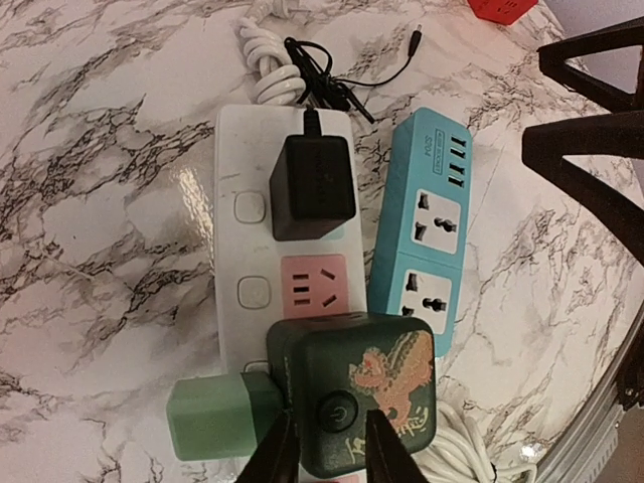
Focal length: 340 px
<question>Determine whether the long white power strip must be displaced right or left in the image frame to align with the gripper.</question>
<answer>right</answer>
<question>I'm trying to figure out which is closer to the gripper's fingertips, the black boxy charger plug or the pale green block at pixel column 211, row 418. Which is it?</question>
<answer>the pale green block</answer>
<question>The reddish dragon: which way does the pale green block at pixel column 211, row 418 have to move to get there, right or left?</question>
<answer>right</answer>
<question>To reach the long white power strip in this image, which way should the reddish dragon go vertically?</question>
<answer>up</answer>
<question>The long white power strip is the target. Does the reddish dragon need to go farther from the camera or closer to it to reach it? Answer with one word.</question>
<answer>farther</answer>
